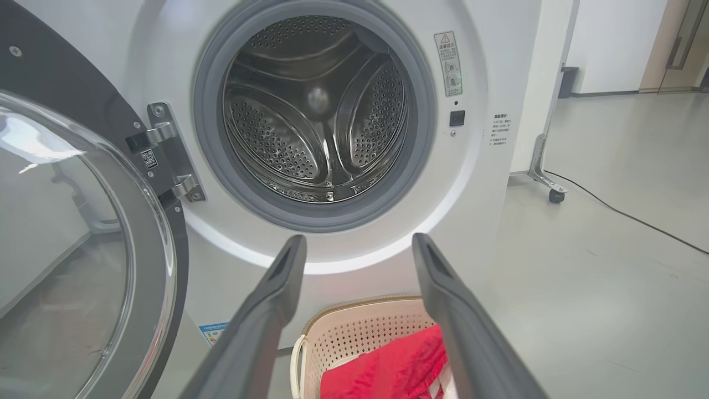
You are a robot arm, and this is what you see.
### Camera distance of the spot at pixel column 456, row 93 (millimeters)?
371

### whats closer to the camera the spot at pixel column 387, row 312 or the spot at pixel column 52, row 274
spot at pixel column 52, row 274

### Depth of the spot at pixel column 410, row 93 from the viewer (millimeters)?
372

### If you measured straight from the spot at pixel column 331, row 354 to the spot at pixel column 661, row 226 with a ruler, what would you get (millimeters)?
1084

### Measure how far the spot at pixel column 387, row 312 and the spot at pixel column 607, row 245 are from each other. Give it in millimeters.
728

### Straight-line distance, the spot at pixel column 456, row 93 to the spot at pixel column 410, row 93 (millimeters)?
63

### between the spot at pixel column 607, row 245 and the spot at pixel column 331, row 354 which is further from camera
spot at pixel column 607, row 245

